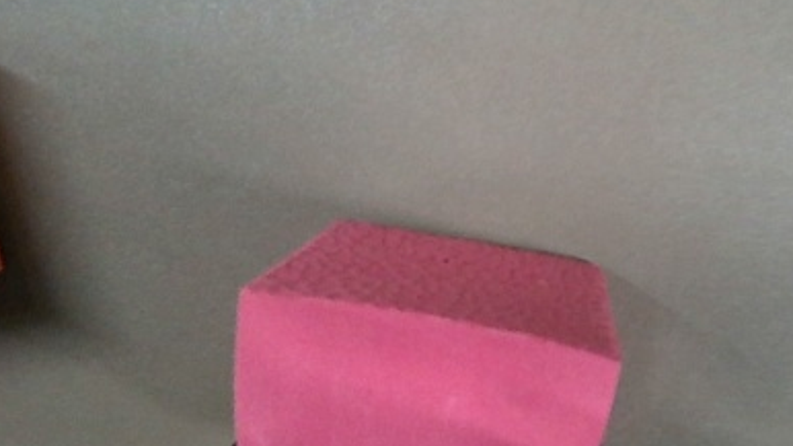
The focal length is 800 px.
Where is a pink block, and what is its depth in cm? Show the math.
Pixel: (428, 379)
Edges: (237, 439), (600, 439)
Apparent size = 600 - 237 = 363 px
Physical size: about 5.6 cm
Depth = focal length * physical size / apparent size = 800 * 5.6 / 363 = 12.3 cm
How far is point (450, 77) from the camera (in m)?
0.177
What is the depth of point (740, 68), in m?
0.170
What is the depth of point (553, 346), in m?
0.119
